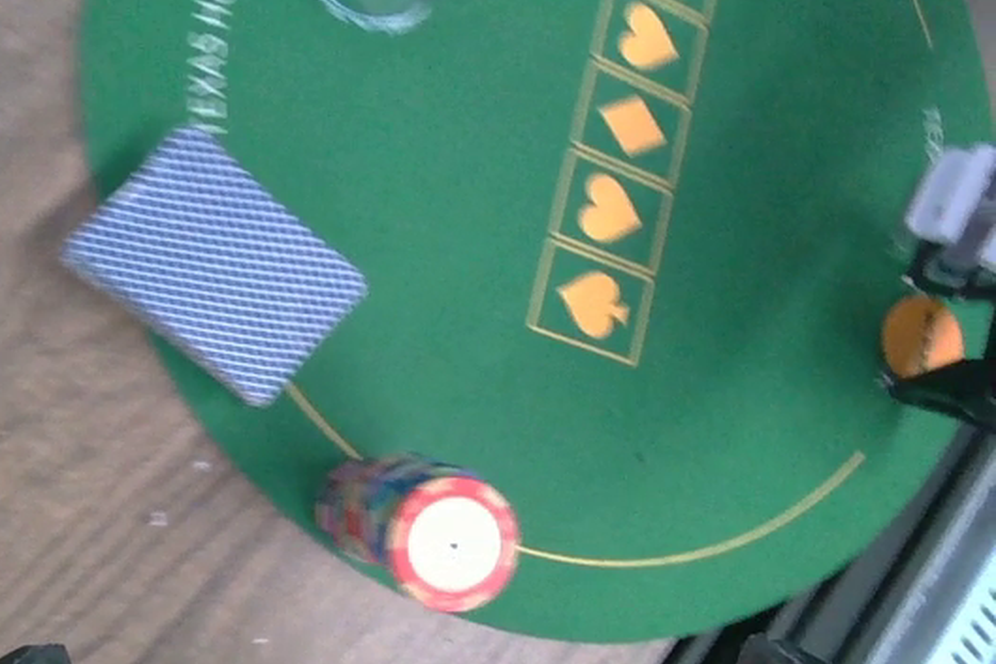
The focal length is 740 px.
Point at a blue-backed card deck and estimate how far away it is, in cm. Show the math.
Pixel: (191, 243)
Edge pixels: (124, 187), (308, 354)
Apparent size = √((308 − 124)² + (354 − 187)²) = 248 px
True size ≈ 8.6 cm
Depth = focal length × true size ÷ apparent size = 740 × 8.6 ÷ 248 = 25.7 cm
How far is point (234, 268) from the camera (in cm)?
26.5
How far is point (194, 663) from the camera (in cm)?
28.5
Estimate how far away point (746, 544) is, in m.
0.357
